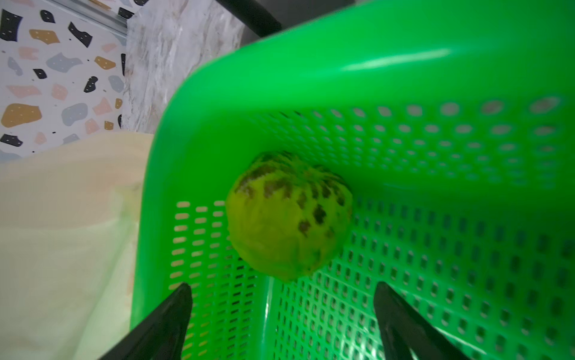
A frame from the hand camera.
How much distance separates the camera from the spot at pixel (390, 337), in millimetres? It's roughly 81 millimetres from the lens.
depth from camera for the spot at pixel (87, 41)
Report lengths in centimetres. Roughly 48.7 centimetres.
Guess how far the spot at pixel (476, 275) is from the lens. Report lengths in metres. 0.099 metres.
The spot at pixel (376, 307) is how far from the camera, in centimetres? It's roughly 9.1 centimetres from the lens.
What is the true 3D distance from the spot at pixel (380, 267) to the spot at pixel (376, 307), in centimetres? ~3.9 centimetres
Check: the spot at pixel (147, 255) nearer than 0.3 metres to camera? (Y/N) Y
